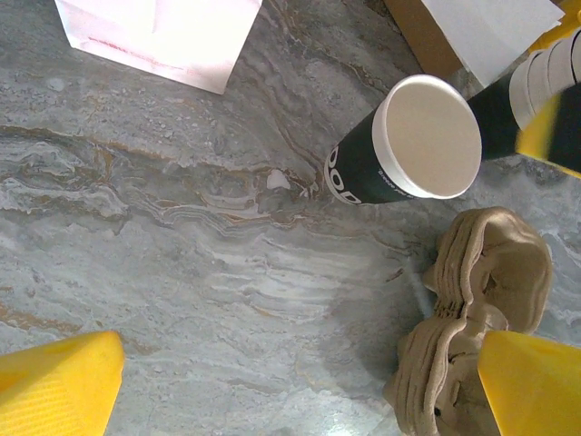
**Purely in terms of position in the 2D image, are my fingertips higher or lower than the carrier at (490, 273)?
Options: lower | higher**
lower

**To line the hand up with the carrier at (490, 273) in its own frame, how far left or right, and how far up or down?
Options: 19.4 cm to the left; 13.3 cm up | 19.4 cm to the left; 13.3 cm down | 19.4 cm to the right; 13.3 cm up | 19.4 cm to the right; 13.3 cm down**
19.4 cm to the right; 13.3 cm down

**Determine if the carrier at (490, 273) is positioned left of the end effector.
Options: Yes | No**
No

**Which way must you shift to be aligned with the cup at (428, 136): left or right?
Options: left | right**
right

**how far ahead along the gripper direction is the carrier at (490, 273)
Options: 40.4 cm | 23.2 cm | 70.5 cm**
23.2 cm

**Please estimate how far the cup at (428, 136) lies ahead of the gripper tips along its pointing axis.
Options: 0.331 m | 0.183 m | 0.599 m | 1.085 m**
0.183 m

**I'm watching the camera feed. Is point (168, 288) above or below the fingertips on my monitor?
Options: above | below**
above

